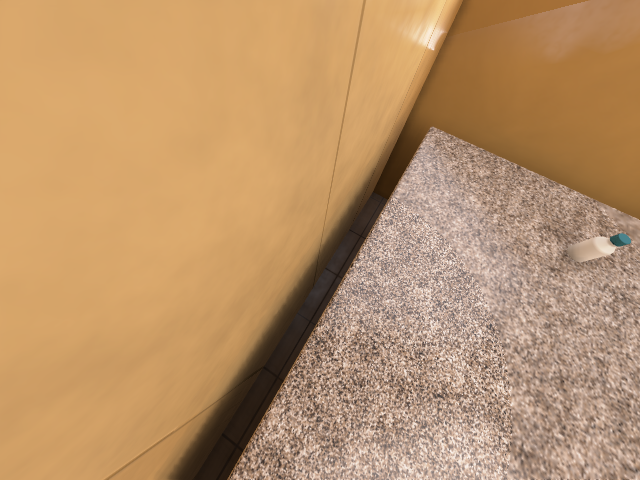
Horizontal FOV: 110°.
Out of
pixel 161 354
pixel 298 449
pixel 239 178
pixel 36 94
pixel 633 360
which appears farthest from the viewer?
pixel 633 360

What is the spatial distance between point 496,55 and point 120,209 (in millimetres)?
1313

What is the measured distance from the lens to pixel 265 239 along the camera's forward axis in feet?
1.071

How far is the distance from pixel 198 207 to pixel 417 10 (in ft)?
1.711

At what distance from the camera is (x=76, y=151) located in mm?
93

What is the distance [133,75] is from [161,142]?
1.24 inches

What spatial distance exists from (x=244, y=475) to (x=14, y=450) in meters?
0.517

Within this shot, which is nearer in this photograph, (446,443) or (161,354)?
(161,354)

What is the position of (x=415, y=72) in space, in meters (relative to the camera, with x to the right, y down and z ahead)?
(0.304, -0.533, 0.719)

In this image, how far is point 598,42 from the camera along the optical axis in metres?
0.740

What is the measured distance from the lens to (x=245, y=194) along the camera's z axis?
0.220 m

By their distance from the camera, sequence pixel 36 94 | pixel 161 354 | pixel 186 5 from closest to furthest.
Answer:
pixel 36 94 → pixel 186 5 → pixel 161 354

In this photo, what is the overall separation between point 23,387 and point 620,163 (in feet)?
5.526

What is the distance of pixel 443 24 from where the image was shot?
719 mm

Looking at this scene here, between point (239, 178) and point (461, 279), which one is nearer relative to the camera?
point (239, 178)

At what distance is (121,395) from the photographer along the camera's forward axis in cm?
21.1

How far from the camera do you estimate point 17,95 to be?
0.240 feet

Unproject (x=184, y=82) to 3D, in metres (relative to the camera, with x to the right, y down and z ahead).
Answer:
(-0.070, -0.081, 0.117)

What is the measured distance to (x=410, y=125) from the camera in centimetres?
128.4

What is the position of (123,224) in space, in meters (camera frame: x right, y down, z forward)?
(-0.110, -0.009, 0.127)

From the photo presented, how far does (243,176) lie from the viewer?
20.3 centimetres

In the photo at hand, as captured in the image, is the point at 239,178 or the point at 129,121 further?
the point at 239,178

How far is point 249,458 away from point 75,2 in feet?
2.330
